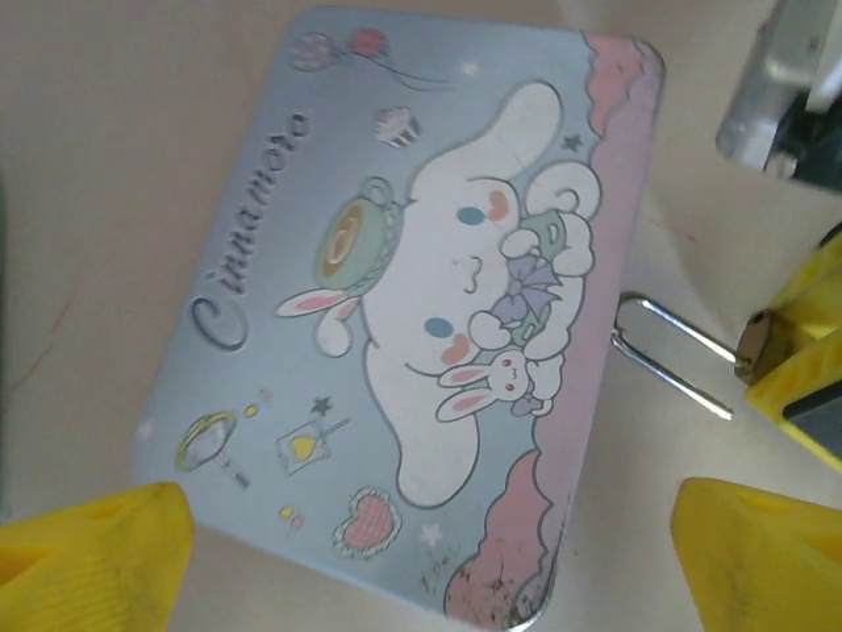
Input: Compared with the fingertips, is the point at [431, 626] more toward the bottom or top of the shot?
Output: Bottom.
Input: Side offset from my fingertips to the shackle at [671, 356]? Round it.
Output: Right by 4 in.
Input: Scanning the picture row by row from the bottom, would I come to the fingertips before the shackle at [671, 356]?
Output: Yes.
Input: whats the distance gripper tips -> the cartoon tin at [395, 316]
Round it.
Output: About 3 in.
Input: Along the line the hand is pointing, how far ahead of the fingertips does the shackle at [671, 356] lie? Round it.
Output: About 4 in.
